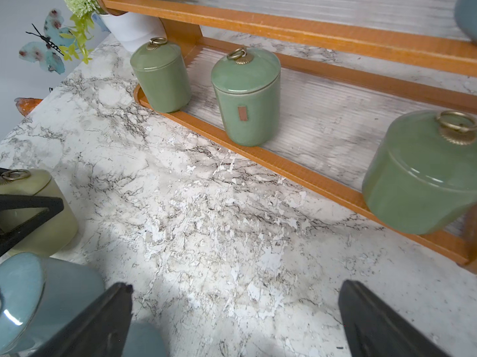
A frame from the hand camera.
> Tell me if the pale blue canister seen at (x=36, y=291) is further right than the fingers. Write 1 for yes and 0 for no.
0
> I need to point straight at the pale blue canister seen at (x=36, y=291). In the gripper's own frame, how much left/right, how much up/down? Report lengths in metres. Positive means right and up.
-0.182, -0.094
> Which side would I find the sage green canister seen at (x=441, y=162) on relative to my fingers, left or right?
right
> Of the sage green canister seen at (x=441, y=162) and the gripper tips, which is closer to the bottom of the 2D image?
the gripper tips
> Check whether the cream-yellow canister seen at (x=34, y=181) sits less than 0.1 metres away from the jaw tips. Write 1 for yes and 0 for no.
0
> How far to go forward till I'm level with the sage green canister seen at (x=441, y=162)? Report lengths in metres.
0.080
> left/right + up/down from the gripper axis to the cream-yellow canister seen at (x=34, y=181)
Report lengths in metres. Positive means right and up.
-0.237, -0.040
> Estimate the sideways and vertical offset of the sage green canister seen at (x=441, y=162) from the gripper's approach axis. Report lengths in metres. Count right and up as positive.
0.142, 0.023
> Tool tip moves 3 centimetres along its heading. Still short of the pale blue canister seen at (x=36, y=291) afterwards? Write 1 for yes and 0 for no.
1
